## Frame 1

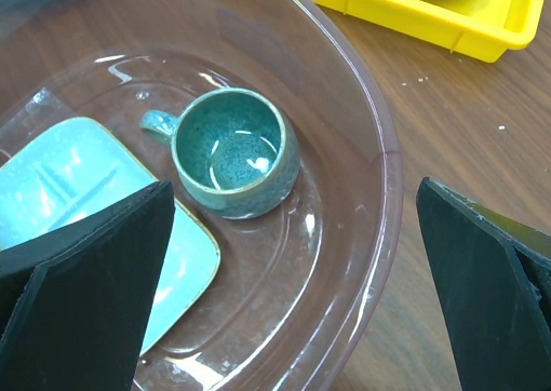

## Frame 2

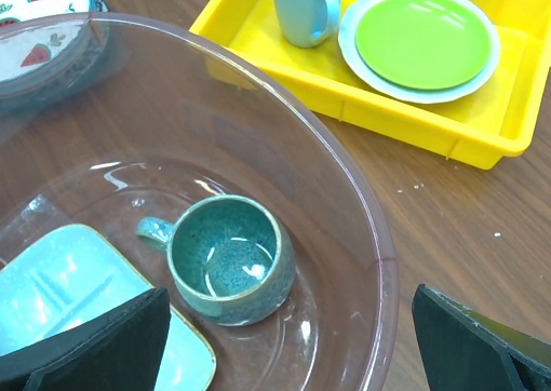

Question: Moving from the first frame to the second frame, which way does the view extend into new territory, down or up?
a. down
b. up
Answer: b.

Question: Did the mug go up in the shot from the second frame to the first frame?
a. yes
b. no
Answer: a.

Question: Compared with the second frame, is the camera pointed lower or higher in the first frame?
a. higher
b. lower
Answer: b.

